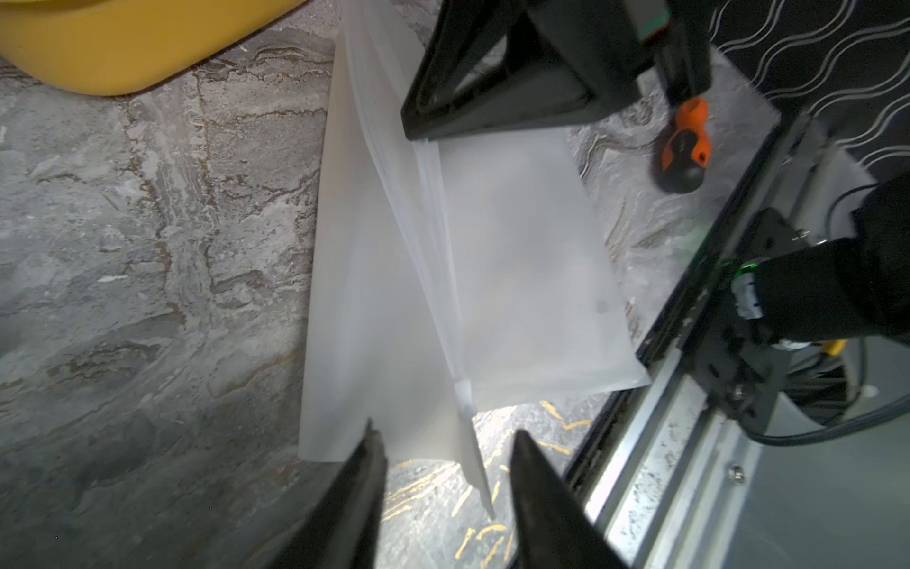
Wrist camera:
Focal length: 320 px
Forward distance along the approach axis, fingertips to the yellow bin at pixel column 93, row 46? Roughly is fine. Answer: 5 inches
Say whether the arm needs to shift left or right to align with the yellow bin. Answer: Left
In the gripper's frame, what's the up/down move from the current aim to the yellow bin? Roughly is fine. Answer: 4 inches up
